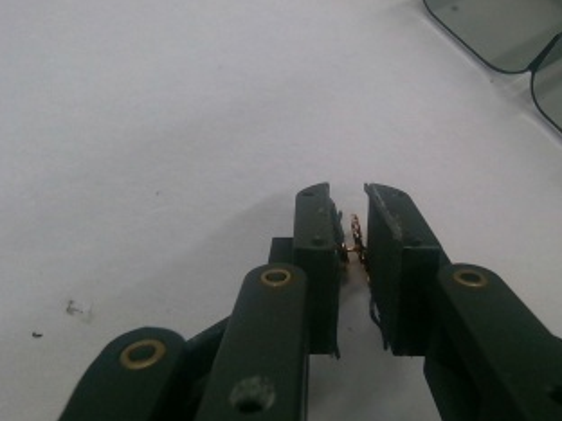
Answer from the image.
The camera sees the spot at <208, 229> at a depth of 11.4 cm.
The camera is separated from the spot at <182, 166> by 12.3 cm.
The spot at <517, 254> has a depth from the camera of 11.5 cm.
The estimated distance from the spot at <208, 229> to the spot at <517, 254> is 9.4 cm.
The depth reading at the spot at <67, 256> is 10.9 cm.
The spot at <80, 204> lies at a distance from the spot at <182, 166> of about 3.0 cm.
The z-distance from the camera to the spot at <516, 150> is 13.2 cm.
